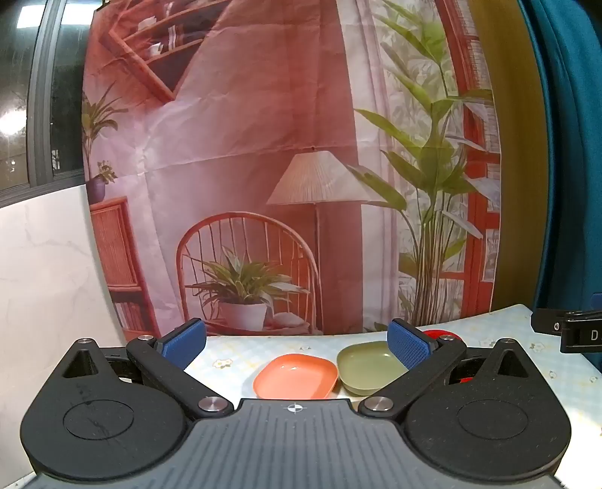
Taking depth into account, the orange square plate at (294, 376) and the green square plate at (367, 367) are 150 mm apart.
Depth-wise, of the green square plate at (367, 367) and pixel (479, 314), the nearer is the green square plate at (367, 367).
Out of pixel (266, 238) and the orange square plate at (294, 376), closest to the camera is the orange square plate at (294, 376).
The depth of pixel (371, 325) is 745 mm.
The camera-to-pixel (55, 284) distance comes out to 736 mm.
